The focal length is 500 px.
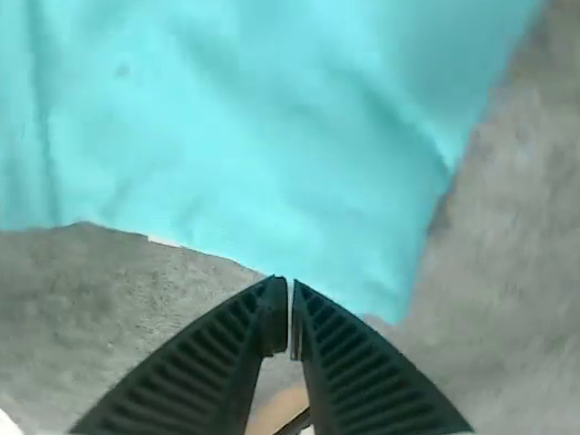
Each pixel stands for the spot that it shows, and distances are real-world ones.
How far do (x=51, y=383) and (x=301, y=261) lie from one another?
0.458 ft

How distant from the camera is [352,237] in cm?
21.6

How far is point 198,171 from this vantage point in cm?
20.7

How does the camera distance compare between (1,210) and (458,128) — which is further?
(1,210)

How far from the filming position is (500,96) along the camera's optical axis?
18.4cm

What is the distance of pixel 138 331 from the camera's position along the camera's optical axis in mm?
248

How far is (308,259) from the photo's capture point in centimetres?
22.3

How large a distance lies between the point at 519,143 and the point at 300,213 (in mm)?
93

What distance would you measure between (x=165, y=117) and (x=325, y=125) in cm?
6.3

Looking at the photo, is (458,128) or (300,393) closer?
(458,128)

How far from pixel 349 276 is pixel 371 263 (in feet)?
0.039

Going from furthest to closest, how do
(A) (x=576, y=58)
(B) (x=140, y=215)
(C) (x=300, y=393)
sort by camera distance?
1. (C) (x=300, y=393)
2. (B) (x=140, y=215)
3. (A) (x=576, y=58)

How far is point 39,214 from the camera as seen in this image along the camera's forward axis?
0.222 m

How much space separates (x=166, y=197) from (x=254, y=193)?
0.121ft

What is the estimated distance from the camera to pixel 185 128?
200 millimetres

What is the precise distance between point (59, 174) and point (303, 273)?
111 millimetres

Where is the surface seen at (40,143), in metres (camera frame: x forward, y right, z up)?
(0.207, -0.100, 0.030)

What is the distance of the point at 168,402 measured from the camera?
0.290 feet

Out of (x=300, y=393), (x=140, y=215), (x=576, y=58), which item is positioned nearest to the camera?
(x=576, y=58)

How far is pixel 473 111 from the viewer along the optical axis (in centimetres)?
18.7

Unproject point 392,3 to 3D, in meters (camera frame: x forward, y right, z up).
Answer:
(0.173, 0.036, 0.075)

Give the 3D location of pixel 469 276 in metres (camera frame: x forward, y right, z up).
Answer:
(0.221, 0.081, -0.027)

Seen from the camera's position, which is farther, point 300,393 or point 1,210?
point 300,393
